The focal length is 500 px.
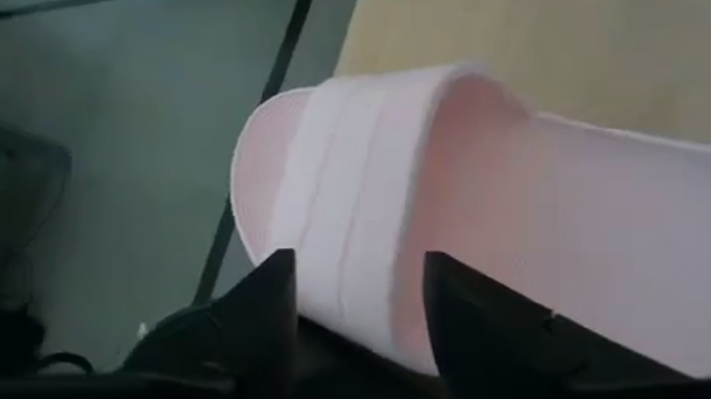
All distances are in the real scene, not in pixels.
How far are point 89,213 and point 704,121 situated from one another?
6.971 ft

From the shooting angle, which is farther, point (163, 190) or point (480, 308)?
point (163, 190)

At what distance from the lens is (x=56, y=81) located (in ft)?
7.740

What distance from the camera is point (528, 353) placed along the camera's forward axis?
0.067 m

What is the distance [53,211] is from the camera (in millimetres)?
2052

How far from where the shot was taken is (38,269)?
1987mm

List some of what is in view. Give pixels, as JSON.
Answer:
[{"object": "pink strap", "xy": [350, 201]}]

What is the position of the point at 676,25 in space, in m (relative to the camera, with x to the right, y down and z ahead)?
(0.108, -0.059, 0.177)

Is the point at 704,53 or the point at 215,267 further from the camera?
the point at 215,267

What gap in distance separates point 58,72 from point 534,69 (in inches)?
107.95

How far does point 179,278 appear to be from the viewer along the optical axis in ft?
5.250

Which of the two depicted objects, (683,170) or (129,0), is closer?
(683,170)

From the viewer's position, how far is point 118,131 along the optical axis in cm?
199.1

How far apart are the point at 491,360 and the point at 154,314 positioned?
5.618 ft

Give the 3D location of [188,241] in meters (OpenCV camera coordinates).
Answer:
(-0.555, 0.139, 1.629)

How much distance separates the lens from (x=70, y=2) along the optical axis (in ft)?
8.327

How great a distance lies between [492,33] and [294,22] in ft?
5.211

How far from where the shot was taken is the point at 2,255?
214.0cm
